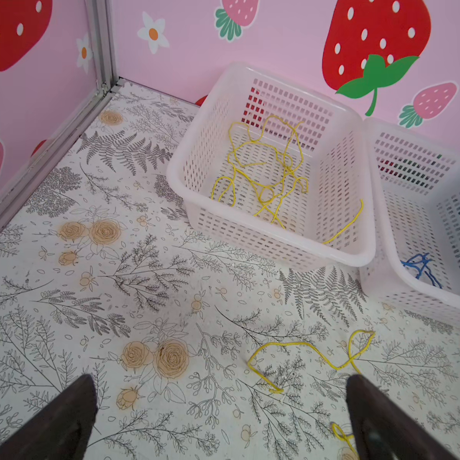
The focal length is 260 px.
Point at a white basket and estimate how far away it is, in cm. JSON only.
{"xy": [250, 94], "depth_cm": 50.5}
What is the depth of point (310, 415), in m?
0.30
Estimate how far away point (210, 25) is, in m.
0.48
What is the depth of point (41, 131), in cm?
44.2
